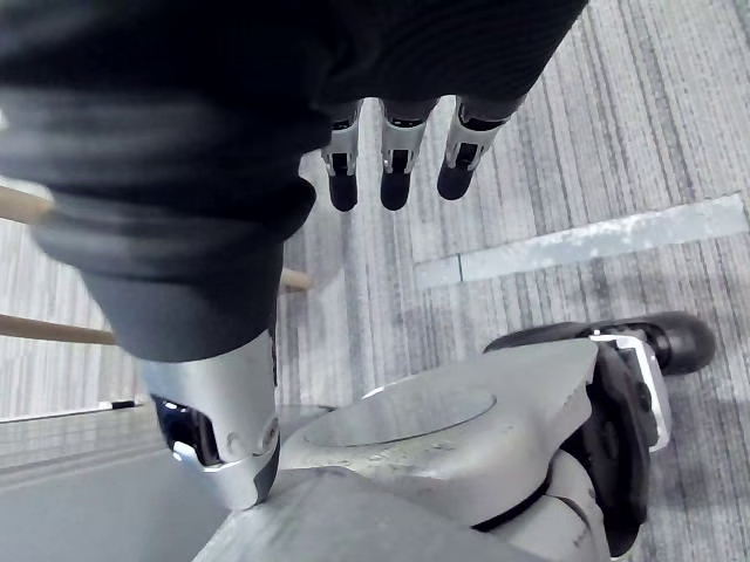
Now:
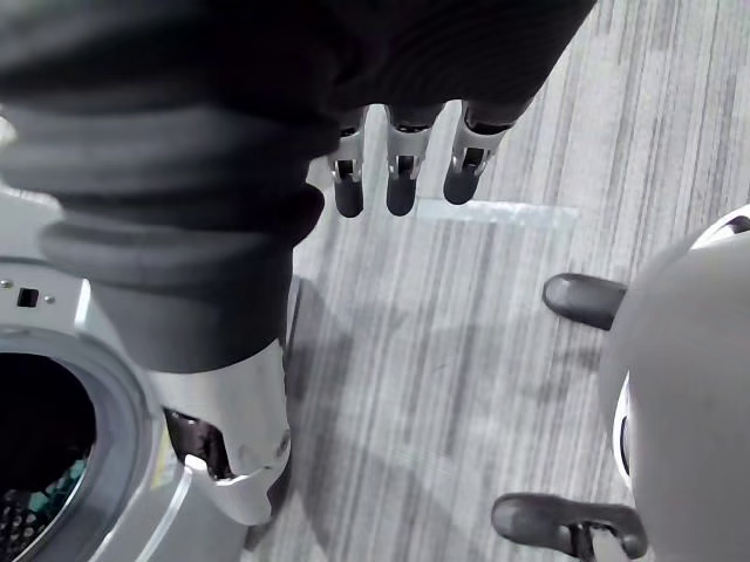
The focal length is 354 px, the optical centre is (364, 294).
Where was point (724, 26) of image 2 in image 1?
out of view
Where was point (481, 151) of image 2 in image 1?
on the gripper
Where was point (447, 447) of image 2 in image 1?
out of view
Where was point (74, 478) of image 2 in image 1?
out of view
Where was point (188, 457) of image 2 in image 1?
on the gripper
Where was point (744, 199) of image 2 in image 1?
out of view
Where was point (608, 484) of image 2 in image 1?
out of view
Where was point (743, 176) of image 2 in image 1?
out of view
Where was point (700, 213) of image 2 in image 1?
out of view
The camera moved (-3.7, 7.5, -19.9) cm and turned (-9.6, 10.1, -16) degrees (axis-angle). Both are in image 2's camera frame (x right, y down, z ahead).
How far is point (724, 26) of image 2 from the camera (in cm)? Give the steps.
Same point in image 1: out of view, so can't triangulate
Depth by eye ≈ 49.0 cm
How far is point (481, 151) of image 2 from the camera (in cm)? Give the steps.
Same point in image 1: it moves with the camera, so can't triangulate
Depth by eye ≈ 13.9 cm
